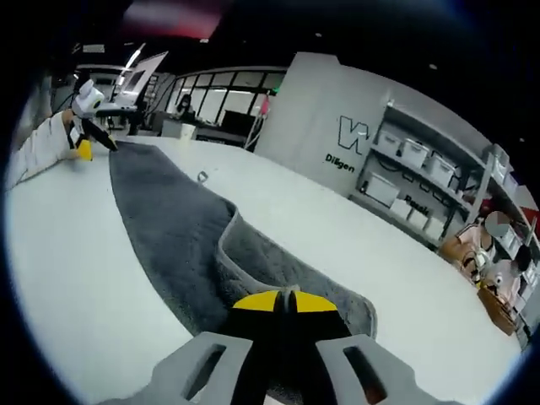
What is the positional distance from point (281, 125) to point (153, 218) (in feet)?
9.259

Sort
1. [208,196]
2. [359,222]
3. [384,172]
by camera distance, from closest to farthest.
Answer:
[208,196], [359,222], [384,172]

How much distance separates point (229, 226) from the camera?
22.1cm

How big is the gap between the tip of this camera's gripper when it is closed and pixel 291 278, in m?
0.069

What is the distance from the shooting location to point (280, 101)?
2.555 metres

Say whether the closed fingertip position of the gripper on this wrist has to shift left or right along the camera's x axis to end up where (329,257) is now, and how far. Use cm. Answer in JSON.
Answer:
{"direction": "right", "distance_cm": 7.0}

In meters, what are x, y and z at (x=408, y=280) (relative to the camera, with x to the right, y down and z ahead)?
(0.282, 0.154, 0.295)

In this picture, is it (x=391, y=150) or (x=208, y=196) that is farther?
(x=391, y=150)

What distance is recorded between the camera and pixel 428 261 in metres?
0.477

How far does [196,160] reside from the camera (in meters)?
0.498

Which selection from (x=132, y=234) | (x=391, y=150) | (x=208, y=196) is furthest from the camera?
(x=391, y=150)

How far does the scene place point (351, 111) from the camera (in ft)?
7.216

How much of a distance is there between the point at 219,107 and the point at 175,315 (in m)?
4.987

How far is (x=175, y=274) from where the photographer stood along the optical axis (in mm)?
133

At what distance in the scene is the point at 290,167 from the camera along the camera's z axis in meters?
2.736

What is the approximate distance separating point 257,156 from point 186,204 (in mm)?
875

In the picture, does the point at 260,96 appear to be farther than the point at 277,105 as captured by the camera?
Yes

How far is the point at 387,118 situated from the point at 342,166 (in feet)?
3.271

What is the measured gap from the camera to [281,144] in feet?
8.898

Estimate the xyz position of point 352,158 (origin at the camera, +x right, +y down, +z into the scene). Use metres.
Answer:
(1.029, -0.745, 2.335)

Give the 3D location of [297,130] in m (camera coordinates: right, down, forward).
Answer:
(0.267, -1.239, 2.567)

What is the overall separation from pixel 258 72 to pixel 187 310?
4.634 metres

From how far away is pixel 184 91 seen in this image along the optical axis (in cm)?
457.5

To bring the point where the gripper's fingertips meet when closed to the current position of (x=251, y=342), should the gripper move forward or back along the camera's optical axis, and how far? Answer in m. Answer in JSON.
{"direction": "back", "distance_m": 0.071}

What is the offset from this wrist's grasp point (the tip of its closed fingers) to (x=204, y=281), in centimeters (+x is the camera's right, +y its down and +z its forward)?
(-7.9, 0.8, 1.3)

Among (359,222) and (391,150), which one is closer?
(359,222)

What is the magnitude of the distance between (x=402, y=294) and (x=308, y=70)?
3.190 m
